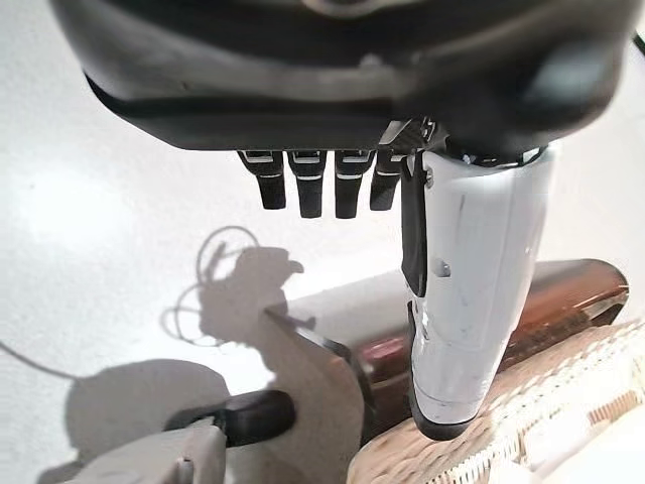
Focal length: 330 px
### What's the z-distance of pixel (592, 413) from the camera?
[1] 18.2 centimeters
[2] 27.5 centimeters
2

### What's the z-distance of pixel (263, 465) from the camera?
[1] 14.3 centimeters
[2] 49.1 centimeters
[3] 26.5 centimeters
2

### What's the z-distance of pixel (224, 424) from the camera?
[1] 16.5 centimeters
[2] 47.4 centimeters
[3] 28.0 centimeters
2

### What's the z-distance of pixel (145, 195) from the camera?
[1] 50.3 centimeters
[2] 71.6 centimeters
1

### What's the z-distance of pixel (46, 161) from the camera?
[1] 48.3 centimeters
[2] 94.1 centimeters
1

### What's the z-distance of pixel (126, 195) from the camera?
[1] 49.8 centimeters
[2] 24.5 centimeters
1

